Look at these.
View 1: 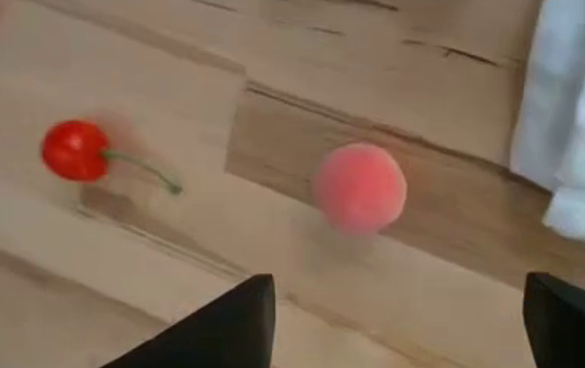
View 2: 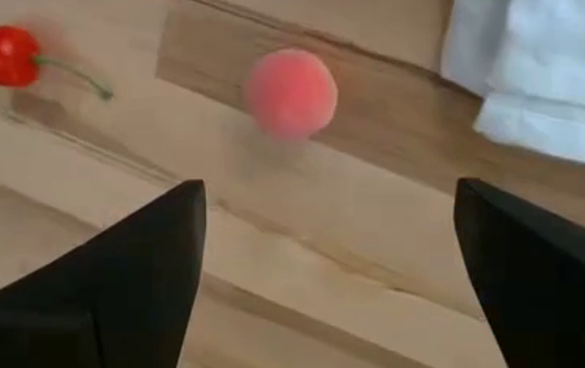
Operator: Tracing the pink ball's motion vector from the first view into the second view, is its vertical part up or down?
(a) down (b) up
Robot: b
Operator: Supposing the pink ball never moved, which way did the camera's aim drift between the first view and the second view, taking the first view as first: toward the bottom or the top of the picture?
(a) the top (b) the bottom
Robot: b
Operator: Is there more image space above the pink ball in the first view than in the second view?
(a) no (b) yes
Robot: b
